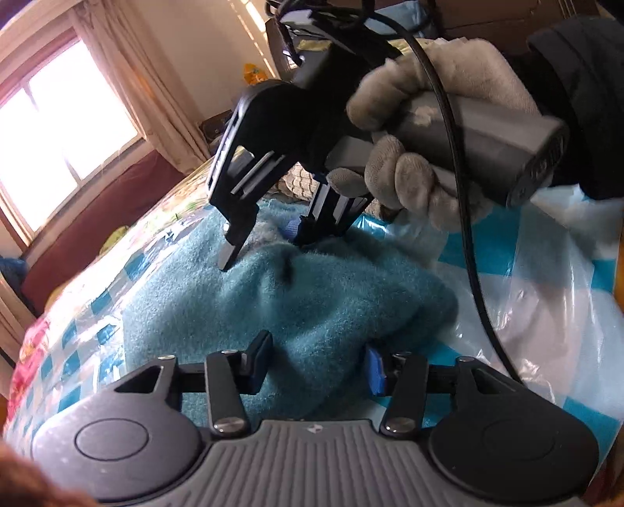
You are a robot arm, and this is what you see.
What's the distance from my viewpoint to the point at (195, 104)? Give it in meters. It's 1.949 m away.
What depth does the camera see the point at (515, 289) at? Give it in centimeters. About 14.5 cm.
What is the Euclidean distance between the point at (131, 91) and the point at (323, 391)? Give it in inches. About 93.1 in apart.
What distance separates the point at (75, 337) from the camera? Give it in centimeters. Estimated at 41.8 cm.
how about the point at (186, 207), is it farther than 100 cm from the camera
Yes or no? no
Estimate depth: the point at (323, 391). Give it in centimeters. Depth: 13.6 cm.
